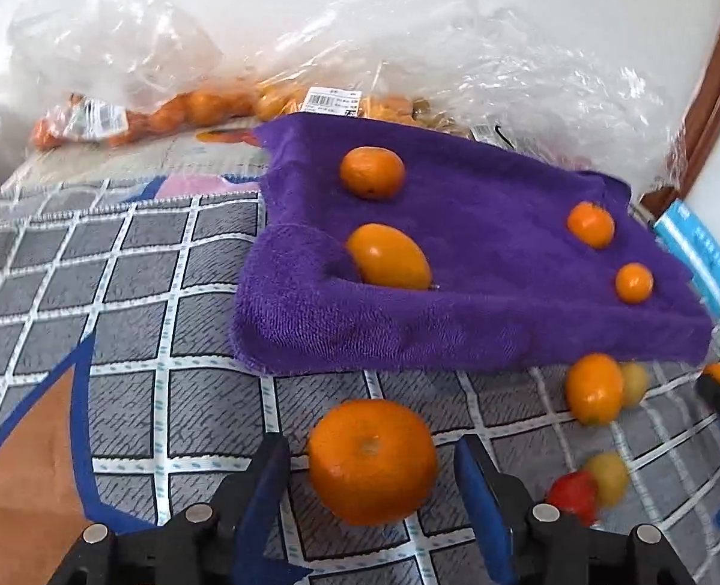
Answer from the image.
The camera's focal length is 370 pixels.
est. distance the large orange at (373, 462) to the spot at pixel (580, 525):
2.2 inches
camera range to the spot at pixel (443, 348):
5.7 inches
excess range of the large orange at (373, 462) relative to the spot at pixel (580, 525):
1.3 inches
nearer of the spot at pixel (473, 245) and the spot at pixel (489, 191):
the spot at pixel (473, 245)
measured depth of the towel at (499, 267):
8.7 inches
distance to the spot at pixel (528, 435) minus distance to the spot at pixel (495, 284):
-2.6 inches
